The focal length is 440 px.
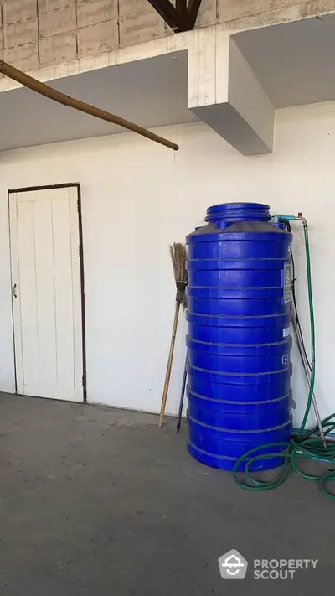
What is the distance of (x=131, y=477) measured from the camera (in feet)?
9.22

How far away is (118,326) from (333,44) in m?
2.67

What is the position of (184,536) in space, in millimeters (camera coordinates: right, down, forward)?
(85, 1185, 2199)

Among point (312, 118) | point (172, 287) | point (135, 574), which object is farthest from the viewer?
point (172, 287)

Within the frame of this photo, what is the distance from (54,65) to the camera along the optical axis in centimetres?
265

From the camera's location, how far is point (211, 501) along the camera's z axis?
2512mm

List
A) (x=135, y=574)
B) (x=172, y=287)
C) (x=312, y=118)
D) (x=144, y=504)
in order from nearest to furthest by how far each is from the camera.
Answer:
(x=135, y=574) < (x=144, y=504) < (x=312, y=118) < (x=172, y=287)

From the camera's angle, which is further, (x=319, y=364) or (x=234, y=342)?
(x=319, y=364)

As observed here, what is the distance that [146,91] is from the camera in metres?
2.85

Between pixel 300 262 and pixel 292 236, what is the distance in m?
0.23

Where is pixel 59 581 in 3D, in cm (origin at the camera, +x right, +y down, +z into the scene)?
(-47, 123, 193)

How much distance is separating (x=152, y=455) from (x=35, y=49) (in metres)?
2.74

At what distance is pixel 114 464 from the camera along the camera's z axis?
2.98m

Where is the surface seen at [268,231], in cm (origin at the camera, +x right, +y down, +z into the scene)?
(63, -41, 275)

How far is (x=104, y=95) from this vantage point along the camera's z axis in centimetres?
294

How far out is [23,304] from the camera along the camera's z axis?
444 cm

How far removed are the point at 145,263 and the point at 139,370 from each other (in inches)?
37.5

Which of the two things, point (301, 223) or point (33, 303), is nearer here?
point (301, 223)

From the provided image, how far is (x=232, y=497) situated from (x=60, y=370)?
89.8 inches

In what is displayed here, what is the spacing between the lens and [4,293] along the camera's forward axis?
4574mm

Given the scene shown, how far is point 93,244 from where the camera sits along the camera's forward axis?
160 inches

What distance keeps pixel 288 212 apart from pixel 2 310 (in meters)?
3.02

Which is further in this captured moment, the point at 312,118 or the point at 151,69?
the point at 312,118
